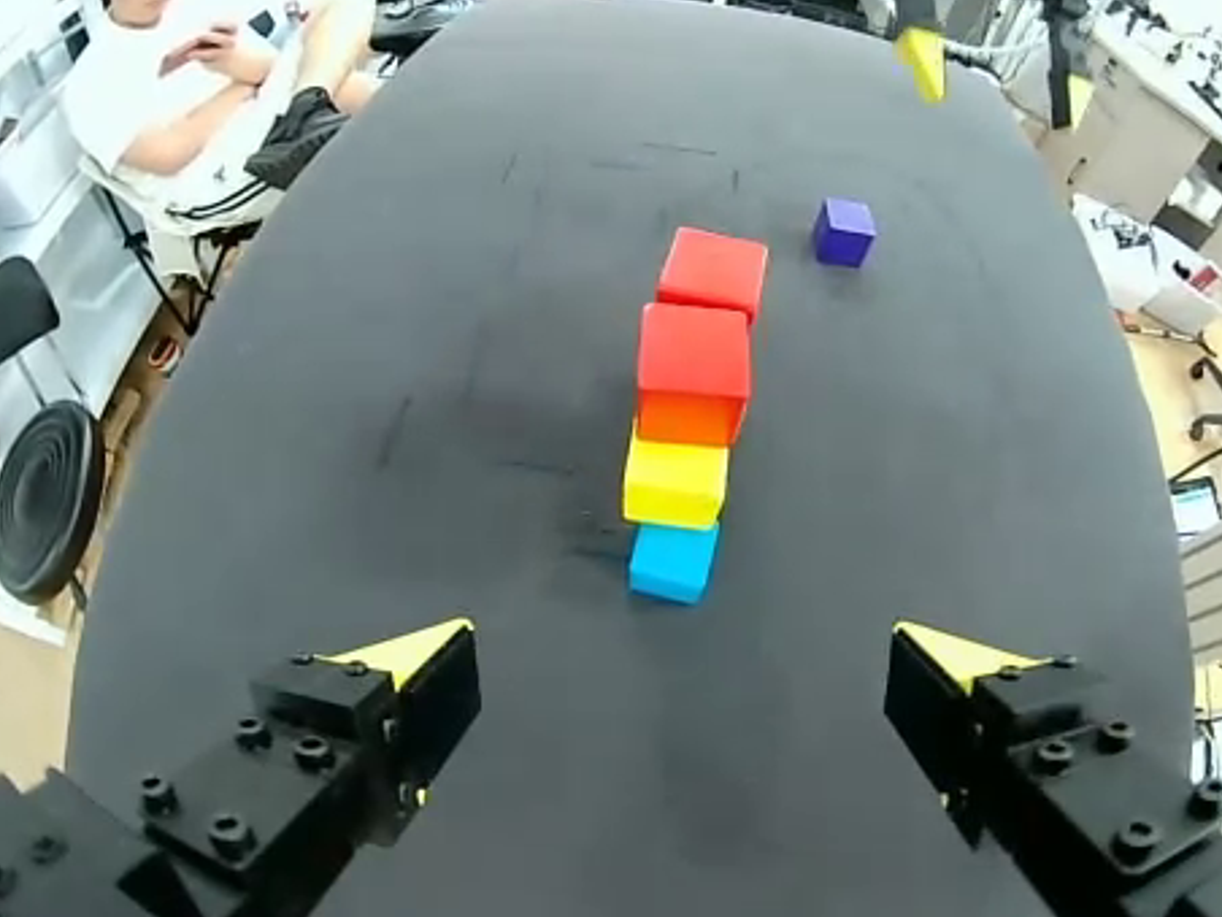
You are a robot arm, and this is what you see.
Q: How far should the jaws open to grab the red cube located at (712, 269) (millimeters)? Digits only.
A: 30
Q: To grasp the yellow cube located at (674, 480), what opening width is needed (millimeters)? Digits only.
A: 31
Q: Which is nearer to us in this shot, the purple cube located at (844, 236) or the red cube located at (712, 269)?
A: red cube
